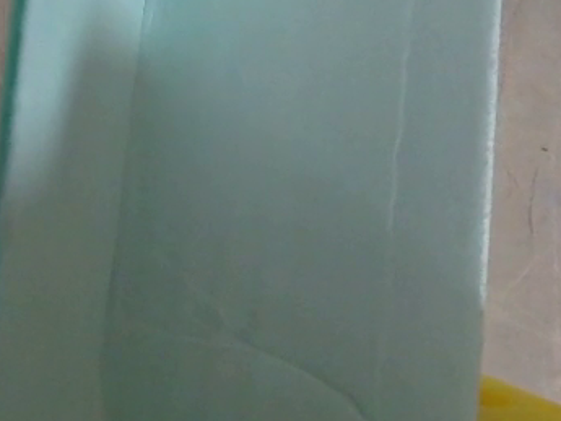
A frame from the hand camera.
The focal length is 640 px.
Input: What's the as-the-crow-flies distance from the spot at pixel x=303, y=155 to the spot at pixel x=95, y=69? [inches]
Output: Straight line: 0.9 inches.
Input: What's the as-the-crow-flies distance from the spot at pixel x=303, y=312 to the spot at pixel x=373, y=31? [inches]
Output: Straight line: 1.2 inches.
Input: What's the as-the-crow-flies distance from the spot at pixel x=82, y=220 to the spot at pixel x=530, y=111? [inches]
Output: Straight line: 5.7 inches.
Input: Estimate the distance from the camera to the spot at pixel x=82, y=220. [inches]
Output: Roughly 2.4 inches from the viewpoint.
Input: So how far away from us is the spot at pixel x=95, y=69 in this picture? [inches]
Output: It's about 2.5 inches away.
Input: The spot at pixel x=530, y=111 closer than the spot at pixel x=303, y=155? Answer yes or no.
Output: no
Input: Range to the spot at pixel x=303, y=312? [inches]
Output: Maybe 2.5 inches.
